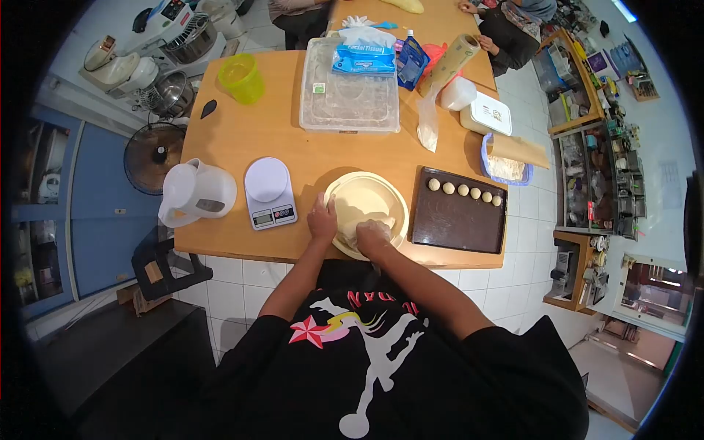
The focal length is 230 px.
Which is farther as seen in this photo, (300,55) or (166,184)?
(300,55)

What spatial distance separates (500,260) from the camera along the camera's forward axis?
0.713 metres

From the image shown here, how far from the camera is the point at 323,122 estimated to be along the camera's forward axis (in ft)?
1.871

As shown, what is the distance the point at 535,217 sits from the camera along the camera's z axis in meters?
1.531

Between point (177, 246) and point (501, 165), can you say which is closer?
point (177, 246)

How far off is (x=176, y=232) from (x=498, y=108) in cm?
118.6

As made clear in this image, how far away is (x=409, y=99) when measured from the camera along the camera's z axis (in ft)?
2.135

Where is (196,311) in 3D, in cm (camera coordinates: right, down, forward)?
(-116.5, 60.3, 124.7)

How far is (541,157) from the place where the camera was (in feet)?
1.988

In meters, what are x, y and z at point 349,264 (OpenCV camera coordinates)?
(-0.019, 0.085, 0.531)

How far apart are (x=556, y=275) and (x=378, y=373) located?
2.468 m

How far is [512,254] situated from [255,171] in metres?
1.856

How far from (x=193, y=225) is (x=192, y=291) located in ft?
3.496

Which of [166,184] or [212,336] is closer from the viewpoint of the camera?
[166,184]

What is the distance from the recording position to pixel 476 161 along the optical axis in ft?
2.252

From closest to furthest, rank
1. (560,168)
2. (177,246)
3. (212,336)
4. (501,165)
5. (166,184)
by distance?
(166,184) < (177,246) < (501,165) < (212,336) < (560,168)

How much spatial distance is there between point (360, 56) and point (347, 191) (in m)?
0.406

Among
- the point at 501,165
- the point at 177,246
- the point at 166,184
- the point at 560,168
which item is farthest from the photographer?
the point at 560,168

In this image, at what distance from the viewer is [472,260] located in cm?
71.1

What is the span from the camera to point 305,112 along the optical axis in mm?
563

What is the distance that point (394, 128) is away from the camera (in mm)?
591

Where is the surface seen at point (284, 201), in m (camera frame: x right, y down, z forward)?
(-0.203, -0.076, 0.608)

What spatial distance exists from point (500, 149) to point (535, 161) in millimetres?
172
